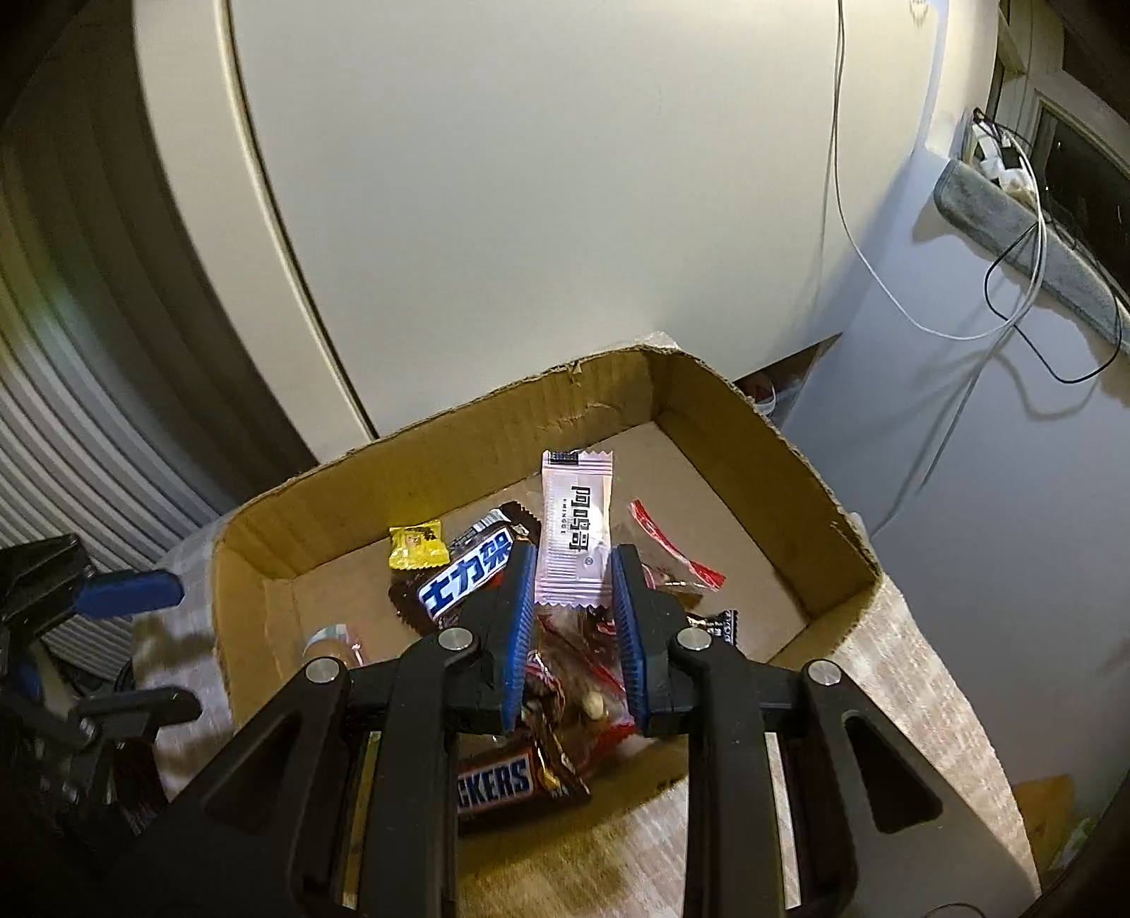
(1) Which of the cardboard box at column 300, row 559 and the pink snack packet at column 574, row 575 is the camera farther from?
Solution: cardboard box
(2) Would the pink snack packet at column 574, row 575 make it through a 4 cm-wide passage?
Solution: Yep.
